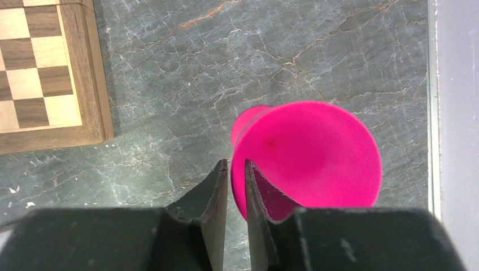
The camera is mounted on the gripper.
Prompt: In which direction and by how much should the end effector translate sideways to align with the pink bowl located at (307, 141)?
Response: Maybe 4.5 cm right.

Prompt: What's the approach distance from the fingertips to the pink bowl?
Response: 1.6 cm forward.

